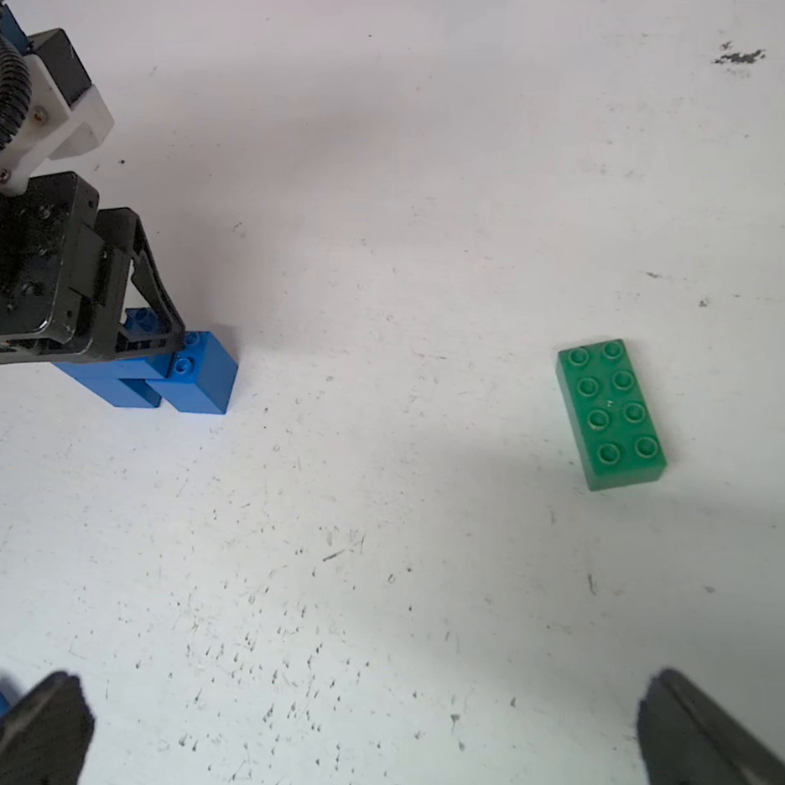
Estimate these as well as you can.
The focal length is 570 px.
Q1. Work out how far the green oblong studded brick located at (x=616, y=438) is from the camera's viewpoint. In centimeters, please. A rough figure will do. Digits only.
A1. 26

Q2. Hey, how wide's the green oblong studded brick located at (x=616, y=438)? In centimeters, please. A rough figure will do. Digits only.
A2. 3

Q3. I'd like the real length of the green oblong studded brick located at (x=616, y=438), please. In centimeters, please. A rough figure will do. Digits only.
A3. 7

